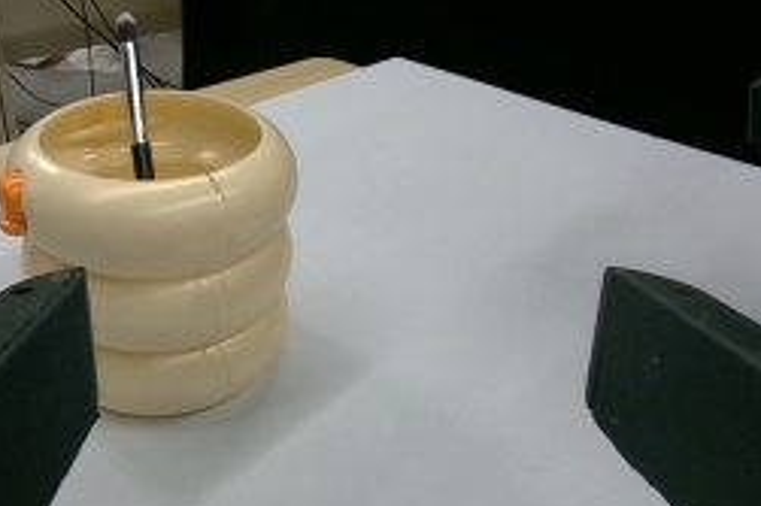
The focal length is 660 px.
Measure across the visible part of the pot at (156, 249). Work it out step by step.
True size ≈ 12.8 cm
Edge pixels: (96, 99), (254, 382)
Apparent size = √((254 - 96)² + (382 - 99)²) = 324 px
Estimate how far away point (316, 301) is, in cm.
32.1
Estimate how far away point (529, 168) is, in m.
0.462
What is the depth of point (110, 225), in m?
0.203
